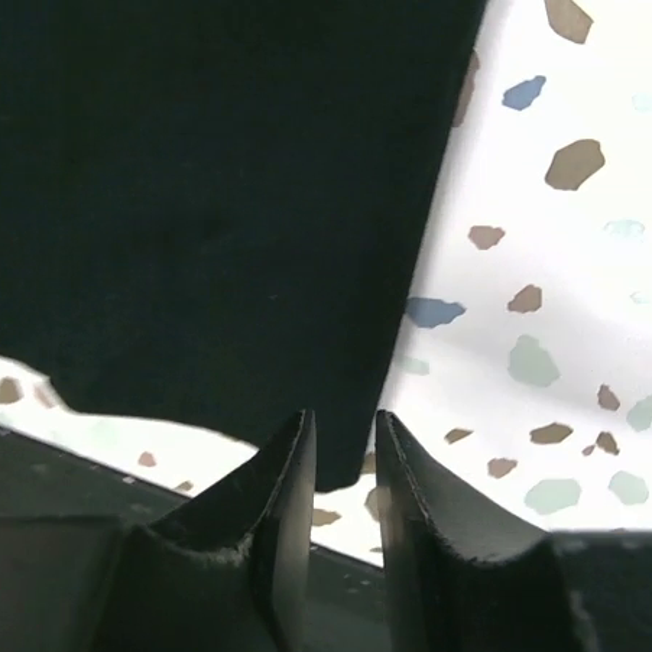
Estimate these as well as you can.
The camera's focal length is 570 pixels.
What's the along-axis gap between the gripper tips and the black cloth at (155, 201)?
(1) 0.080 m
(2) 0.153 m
(1) 0.080 m
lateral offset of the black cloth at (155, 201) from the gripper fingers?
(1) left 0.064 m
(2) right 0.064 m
(1) left 0.064 m
